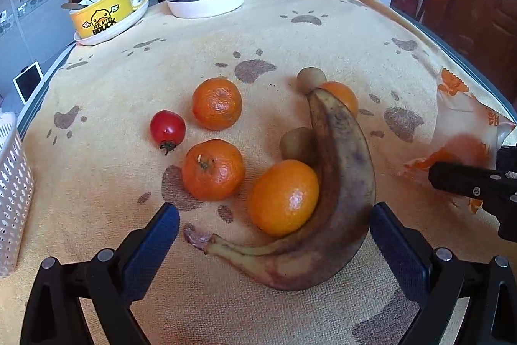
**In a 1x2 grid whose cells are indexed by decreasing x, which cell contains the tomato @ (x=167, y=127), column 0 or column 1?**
column 1

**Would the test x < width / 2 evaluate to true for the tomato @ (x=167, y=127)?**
yes

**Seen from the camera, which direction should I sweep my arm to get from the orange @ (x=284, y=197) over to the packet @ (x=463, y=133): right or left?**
right

